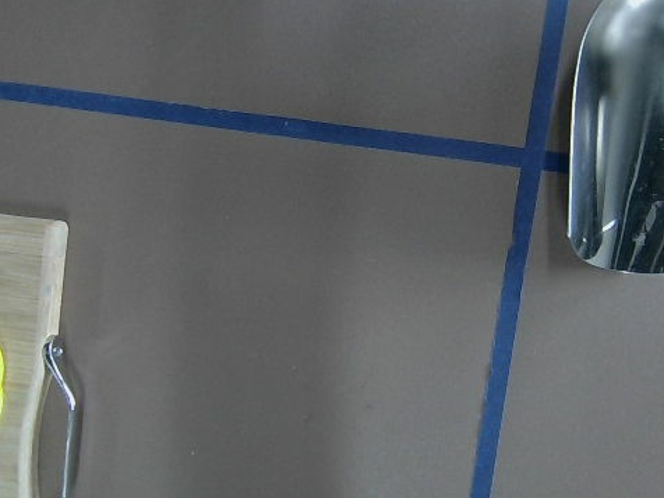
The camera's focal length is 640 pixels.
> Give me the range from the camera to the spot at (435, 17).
32.2 cm
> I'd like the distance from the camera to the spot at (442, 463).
34.0 cm
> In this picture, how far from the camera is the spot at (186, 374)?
34.6 cm
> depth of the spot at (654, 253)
30.5 cm
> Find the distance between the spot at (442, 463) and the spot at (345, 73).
20.7 cm
